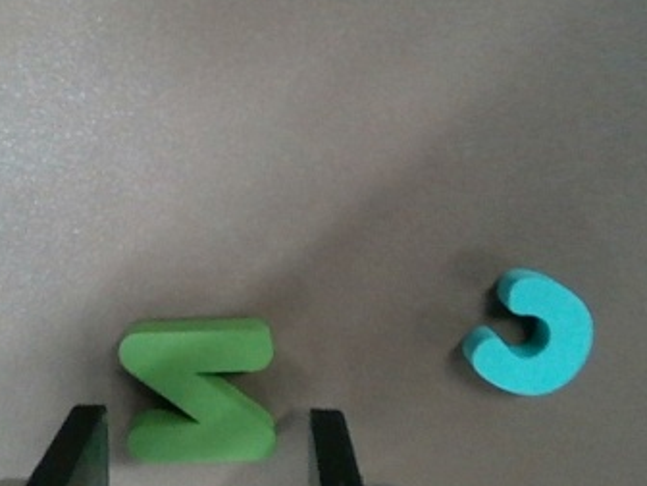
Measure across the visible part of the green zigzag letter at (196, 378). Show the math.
True span ≈ 3.1 cm
Edge pixels: (194, 318), (199, 461)
Span in the image = √((199 - 194)² + (461 - 318)²) = 143 px
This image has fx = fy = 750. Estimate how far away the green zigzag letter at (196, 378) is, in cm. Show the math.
Depth = focal length × true span / span in the image = 750 × 3.1 / 143 = 16.3 cm
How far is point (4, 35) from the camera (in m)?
0.150
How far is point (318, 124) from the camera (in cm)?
15.3
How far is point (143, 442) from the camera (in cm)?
15.7
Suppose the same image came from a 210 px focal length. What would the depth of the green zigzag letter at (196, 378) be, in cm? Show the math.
Depth = focal length × true span / span in the image = 210 × 3.1 / 143 = 4.6 cm
